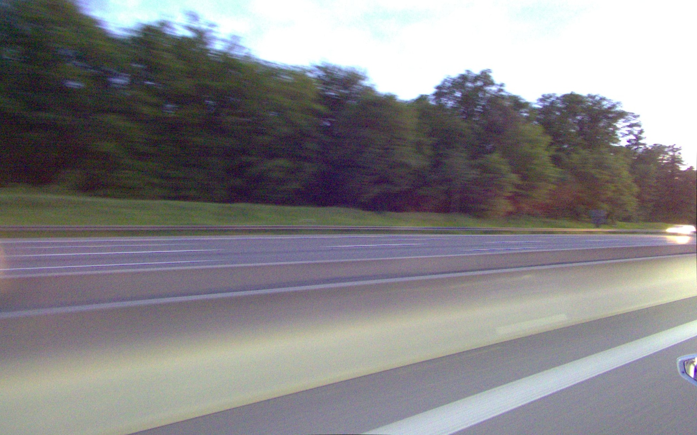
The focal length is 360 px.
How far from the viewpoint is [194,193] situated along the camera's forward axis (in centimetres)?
3604

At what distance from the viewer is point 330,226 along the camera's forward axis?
31.1m

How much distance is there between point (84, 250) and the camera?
580 inches

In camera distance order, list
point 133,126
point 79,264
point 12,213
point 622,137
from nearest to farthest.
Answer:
point 79,264 < point 12,213 < point 133,126 < point 622,137

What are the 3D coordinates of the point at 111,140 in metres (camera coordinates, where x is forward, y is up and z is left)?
(33.56, 7.25, 22.50)

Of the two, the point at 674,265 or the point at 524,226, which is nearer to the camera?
the point at 674,265

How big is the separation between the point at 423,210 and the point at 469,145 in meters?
12.6

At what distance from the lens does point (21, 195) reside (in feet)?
84.7

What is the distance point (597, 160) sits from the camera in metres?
61.1

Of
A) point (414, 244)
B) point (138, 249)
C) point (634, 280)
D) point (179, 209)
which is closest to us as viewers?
point (634, 280)

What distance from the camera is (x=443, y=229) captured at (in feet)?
121

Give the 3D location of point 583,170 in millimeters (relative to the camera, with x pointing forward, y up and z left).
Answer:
(59004, 7941, -38446)

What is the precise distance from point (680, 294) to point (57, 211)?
3279 cm

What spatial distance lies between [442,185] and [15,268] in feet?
147

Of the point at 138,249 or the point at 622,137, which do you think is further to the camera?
the point at 622,137

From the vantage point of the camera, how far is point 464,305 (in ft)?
14.3

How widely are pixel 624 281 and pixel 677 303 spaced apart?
138cm

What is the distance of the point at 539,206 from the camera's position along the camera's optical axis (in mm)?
57561

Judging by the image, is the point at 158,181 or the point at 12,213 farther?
the point at 158,181

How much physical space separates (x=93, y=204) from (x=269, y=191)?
18264mm

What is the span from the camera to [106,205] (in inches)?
1087

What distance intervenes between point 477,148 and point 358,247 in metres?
46.0

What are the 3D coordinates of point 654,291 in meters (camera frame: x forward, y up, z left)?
(6.88, -1.33, -5.83)
